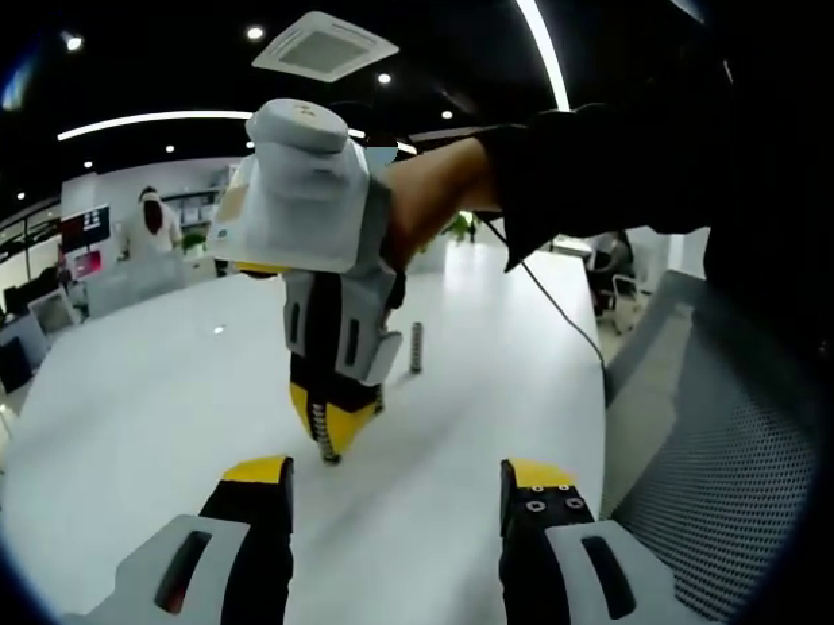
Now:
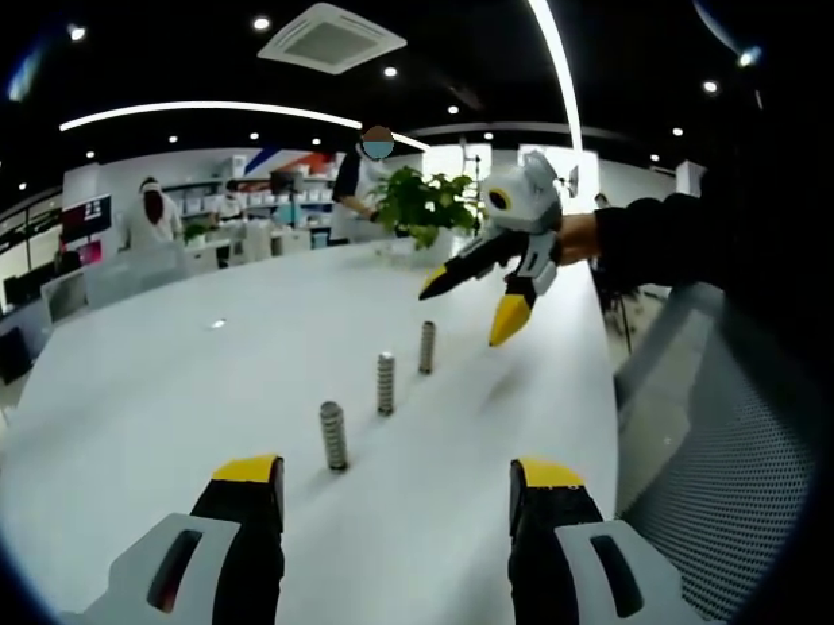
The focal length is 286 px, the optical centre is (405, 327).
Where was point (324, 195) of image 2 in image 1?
hidden
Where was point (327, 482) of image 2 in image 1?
[319, 475]
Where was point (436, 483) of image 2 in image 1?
[422, 475]
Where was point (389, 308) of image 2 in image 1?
hidden
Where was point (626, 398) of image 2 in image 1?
[614, 395]
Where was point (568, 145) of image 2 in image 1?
hidden
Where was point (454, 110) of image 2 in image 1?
[448, 114]
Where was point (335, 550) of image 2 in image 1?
[324, 537]
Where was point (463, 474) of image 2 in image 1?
[448, 467]
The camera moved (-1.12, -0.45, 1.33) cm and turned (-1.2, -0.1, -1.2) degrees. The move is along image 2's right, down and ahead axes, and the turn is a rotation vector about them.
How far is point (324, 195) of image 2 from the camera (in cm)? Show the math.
In image 1: hidden, so can't triangulate
Depth by eye ≈ 457.7 cm
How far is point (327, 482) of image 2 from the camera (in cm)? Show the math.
In image 1: (319, 475)
Lens distortion: too large to triangulate
Depth by eye ≈ 17.3 cm
